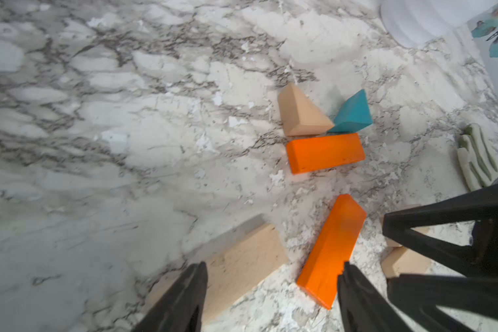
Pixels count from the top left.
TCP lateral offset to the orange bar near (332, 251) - Right by 53mm.
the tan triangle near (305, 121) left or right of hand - Right.
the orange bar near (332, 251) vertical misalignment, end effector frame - Down by 71mm.
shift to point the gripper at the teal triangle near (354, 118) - Right by 86mm / up by 10mm.
